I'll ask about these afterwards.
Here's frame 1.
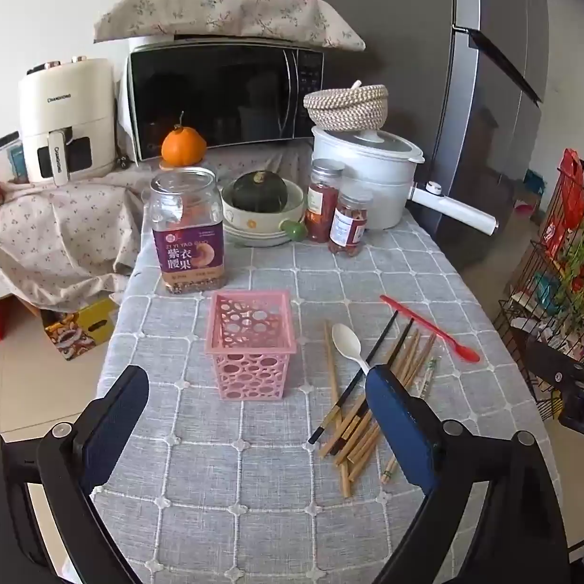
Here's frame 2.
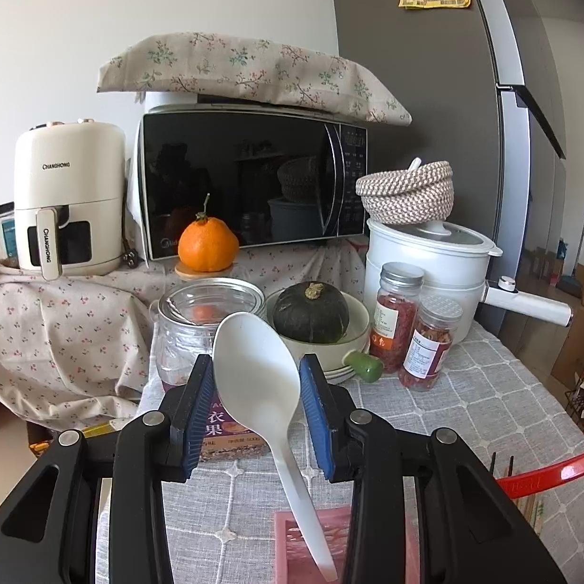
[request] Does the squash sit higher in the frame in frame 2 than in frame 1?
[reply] no
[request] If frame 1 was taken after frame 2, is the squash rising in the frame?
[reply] yes
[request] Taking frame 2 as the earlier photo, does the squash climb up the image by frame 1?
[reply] yes
